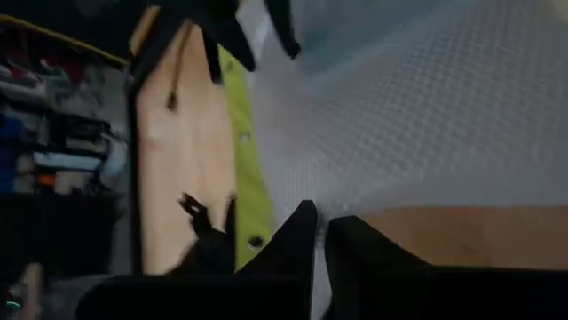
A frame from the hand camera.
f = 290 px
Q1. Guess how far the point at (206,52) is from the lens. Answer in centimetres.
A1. Somewhere near 40.6 centimetres.

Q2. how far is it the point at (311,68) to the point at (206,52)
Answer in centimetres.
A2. I'd say 23.0 centimetres.

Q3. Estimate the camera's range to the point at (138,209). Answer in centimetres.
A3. The depth is 51.8 centimetres.

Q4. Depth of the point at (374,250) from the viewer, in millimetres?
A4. Looks like 65 millimetres.

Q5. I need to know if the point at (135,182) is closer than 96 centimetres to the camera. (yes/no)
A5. Yes

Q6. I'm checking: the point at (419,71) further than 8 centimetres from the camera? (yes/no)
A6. Yes

